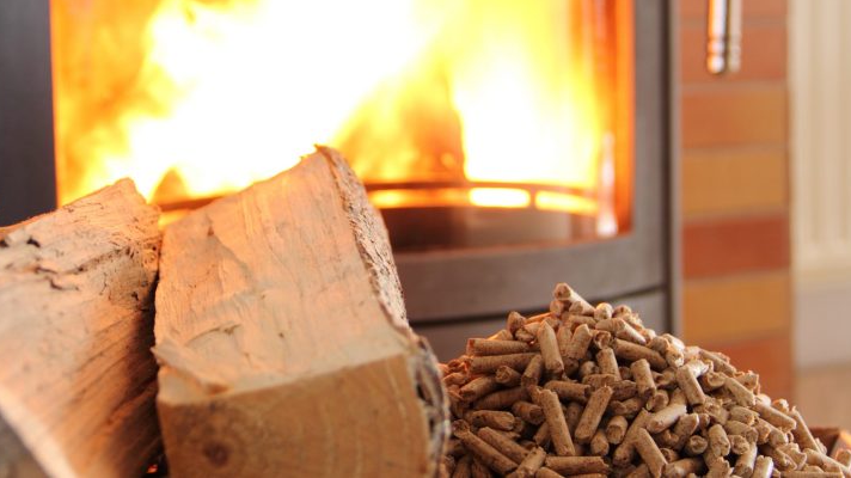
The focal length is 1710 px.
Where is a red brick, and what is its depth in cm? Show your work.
Position in the image: (735, 246)
Endpoints: (683, 252), (789, 240)
Span in pixels = √((789 − 683)² + (252 − 240)²) = 107 px
Physical span ≈ 10.5 cm
Depth = focal length × physical span / span in pixels = 1710 × 10.5 / 107 = 167.8 cm
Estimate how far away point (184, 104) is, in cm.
133.7
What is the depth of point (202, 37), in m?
1.337
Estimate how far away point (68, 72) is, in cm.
130.0
